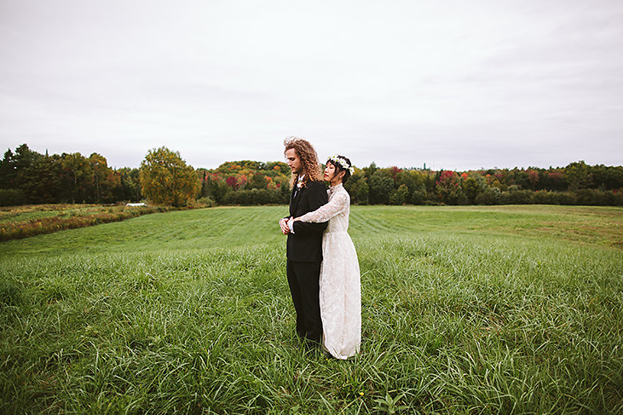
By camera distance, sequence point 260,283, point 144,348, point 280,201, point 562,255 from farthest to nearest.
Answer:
1. point 280,201
2. point 562,255
3. point 260,283
4. point 144,348

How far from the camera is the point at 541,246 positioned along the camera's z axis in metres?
7.96

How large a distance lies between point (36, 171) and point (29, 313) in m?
11.0

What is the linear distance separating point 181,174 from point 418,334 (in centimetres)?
3811

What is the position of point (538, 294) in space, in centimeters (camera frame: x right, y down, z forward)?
(341, 131, 365)

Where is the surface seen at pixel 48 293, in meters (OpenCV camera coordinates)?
(-4.30, 1.41, 4.02)

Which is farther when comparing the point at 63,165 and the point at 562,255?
the point at 63,165

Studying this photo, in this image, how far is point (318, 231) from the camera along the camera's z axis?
8.12 feet

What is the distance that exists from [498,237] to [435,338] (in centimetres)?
1331

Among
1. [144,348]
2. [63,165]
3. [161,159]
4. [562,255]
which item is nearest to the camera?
[144,348]

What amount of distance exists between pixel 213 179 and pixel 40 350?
186 ft

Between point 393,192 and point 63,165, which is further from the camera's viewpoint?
point 393,192

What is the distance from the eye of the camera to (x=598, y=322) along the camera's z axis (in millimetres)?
2922

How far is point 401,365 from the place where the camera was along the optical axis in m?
2.29

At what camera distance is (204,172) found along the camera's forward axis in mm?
57592

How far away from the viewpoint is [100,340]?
2805 millimetres

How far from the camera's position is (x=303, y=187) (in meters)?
2.63

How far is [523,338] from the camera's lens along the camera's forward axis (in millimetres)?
2694

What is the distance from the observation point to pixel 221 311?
345 centimetres

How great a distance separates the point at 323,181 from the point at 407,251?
15.8 ft

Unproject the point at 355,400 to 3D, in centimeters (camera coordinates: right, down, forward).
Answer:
(35, 152, 193)

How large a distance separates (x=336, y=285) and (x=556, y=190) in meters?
30.1

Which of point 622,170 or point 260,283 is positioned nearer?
point 260,283
